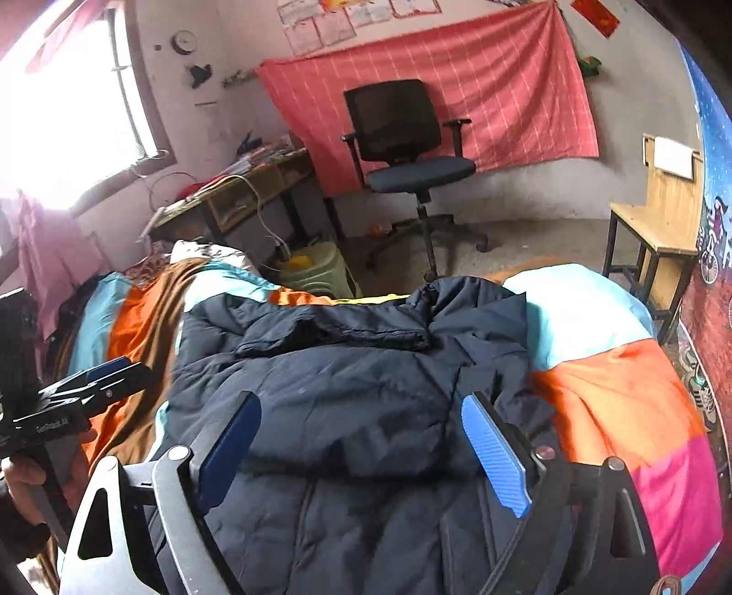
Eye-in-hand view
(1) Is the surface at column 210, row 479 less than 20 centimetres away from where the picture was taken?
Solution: yes
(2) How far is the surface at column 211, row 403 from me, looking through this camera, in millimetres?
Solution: The depth is 281 millimetres.
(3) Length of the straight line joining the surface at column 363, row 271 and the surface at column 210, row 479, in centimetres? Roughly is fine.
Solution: The distance is about 147 centimetres.
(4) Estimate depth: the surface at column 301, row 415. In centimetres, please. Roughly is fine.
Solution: It's roughly 23 centimetres from the lens.
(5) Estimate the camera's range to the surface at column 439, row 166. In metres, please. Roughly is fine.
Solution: Depth: 1.10 metres.
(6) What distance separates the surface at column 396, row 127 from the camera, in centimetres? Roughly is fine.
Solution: About 120 centimetres from the camera.
